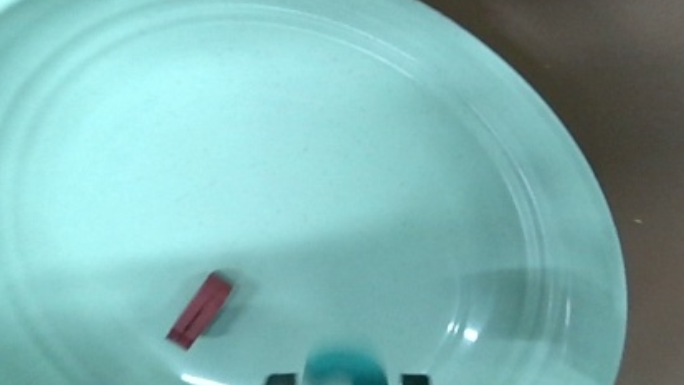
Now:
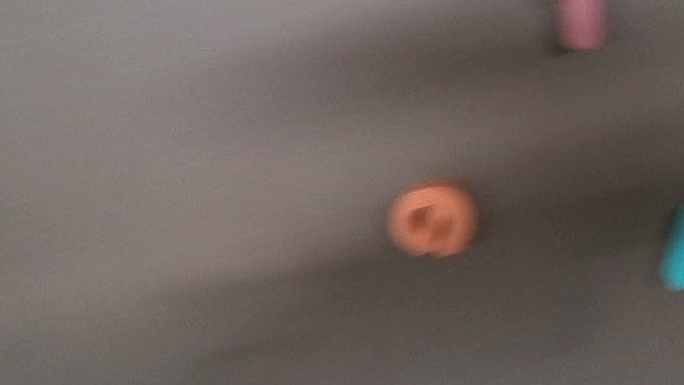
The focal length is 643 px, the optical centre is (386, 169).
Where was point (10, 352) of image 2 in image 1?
out of view
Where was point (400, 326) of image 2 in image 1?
out of view
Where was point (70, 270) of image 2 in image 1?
out of view
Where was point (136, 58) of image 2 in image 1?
out of view
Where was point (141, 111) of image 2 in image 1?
out of view
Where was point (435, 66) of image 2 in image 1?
out of view
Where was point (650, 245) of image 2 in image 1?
out of view
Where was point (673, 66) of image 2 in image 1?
out of view
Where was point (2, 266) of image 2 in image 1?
out of view
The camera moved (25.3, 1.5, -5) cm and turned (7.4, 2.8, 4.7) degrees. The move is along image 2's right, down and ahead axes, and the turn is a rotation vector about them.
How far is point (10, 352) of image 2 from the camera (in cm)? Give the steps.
In image 1: out of view, so can't triangulate
Depth: about 24.2 cm
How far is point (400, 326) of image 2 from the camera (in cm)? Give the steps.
In image 1: out of view, so can't triangulate
Depth: about 23.7 cm
